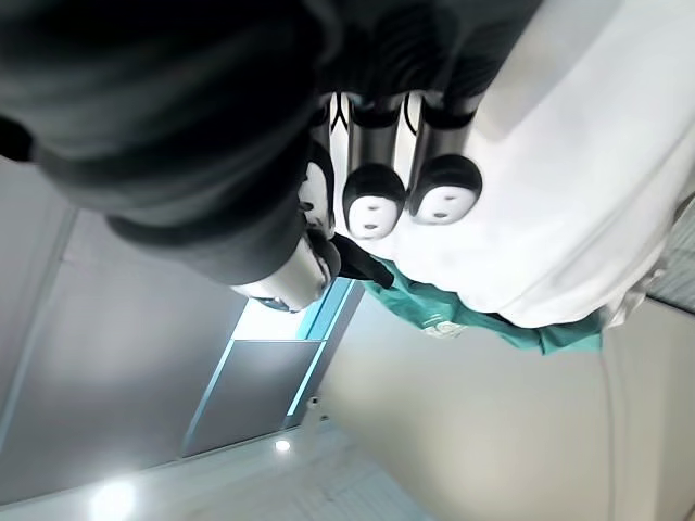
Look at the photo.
Give me the range from the camera to the spot at (257, 281).
=> 4.2 in, roughly.
quick check: the spot at (291, 211) or the spot at (154, 204) closer to cam?
=> Going with the spot at (154, 204).
camera to the spot at (306, 204) distance pls
=> About 5.1 in.
How far does the spot at (353, 217) lie from the point of view of this shot?
=> Maybe 4.9 in.
What's the depth of the spot at (354, 28) in this frame?
=> The spot at (354, 28) sits about 2.6 in away.
distance camera the spot at (42, 352)
=> The depth is 57.9 in.
